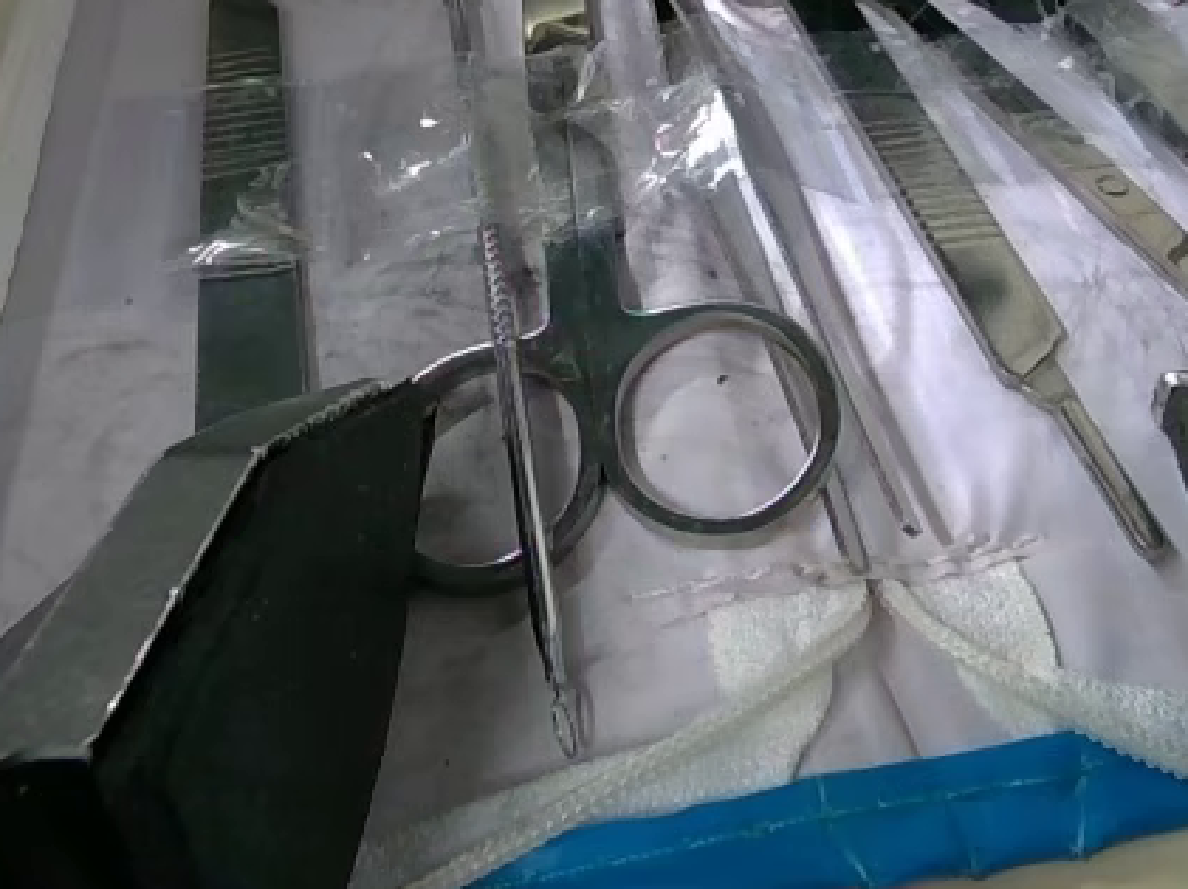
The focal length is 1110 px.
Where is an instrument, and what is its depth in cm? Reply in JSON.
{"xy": [1003, 306], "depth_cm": 11.6}
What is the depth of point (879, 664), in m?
0.09
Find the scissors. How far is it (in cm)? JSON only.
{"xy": [596, 342], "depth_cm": 11.2}
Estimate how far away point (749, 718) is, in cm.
8.7
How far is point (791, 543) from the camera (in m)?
0.10
